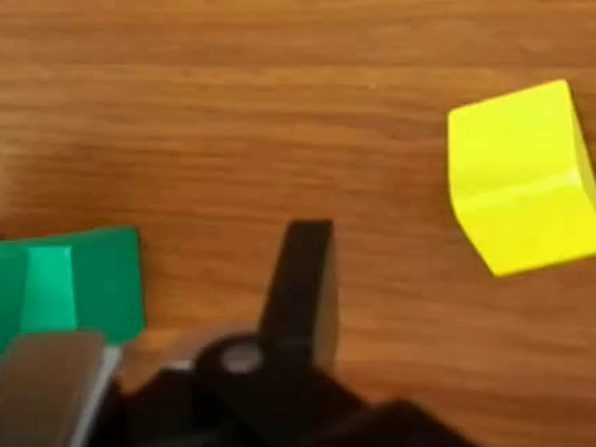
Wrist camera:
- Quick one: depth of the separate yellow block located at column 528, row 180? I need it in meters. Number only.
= 0.212
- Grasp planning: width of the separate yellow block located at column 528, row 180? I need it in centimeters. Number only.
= 3.1
